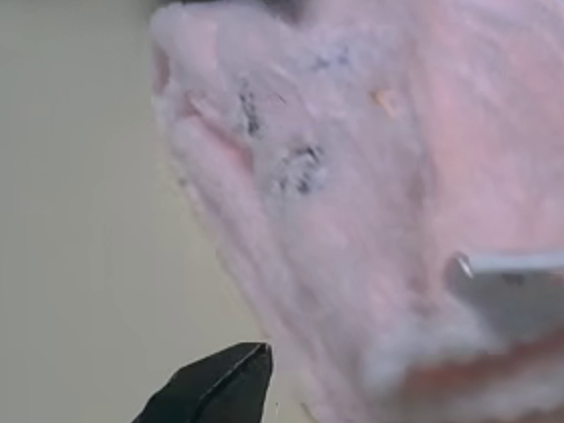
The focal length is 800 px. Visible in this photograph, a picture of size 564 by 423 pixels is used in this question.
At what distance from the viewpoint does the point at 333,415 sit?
0.566 ft

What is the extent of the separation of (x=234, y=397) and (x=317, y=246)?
0.073 m

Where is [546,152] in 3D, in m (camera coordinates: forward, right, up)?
(0.197, 0.067, 0.015)

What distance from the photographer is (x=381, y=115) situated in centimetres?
20.1

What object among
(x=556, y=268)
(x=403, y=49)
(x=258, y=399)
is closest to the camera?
(x=258, y=399)

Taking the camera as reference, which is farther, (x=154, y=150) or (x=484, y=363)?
(x=154, y=150)

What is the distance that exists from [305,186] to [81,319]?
6.6 centimetres

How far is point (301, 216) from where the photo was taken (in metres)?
0.183

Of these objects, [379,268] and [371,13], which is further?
[371,13]

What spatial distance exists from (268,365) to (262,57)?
11.4 centimetres

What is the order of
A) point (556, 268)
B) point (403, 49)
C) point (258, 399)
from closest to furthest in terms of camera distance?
point (258, 399) → point (556, 268) → point (403, 49)

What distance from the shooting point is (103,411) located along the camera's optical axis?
182 millimetres

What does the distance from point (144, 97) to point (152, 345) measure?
4.12 inches

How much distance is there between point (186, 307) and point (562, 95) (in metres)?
0.114

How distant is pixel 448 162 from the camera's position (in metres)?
0.196

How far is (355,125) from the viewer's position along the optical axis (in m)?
0.196

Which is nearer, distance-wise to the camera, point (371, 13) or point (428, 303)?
point (428, 303)

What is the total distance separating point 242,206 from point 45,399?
65 millimetres

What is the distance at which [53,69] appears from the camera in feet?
0.945

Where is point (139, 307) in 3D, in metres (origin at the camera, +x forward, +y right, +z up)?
(0.206, -0.035, -0.025)

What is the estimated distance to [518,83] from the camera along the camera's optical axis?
212 millimetres

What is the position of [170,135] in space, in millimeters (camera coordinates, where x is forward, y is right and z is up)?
(239, -31, 21)

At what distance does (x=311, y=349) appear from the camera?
183mm
